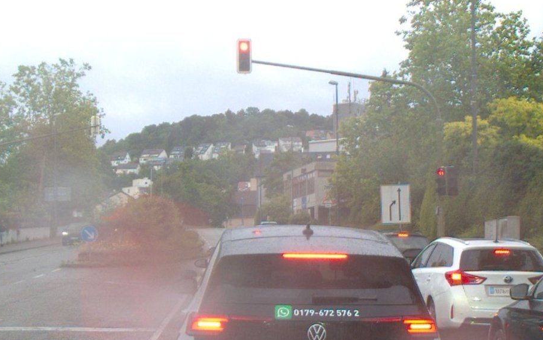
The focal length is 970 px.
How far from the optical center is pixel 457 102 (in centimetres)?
5389

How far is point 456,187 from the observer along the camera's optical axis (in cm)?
2908

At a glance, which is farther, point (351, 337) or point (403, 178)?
point (403, 178)

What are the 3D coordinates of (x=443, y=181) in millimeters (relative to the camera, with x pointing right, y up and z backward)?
(5187, -339, -29225)

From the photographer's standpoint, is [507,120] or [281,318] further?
[507,120]

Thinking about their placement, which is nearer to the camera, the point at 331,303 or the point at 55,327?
the point at 331,303

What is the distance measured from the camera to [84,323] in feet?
51.2

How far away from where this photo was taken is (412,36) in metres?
59.6

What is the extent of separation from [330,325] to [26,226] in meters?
67.2

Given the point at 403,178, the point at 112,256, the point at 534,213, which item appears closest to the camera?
the point at 534,213

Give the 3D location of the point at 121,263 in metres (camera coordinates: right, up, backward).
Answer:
(-5.48, -3.26, -35.28)

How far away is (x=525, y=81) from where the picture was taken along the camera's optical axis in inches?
2173

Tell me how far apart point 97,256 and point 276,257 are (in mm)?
30238

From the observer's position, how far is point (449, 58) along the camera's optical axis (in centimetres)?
5293

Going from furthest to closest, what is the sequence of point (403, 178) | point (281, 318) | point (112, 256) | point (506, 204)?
point (403, 178) > point (112, 256) > point (506, 204) > point (281, 318)

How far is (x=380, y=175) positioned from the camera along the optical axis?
50.1 meters

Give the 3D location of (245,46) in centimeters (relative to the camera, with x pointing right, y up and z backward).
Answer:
(-78, 353, -2942)

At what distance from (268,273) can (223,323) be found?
42cm

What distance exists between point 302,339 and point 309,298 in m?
0.23

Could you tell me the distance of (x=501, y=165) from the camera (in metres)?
29.9

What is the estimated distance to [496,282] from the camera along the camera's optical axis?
13.0 meters

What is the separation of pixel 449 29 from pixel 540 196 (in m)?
32.7

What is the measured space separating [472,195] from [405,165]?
13.9m
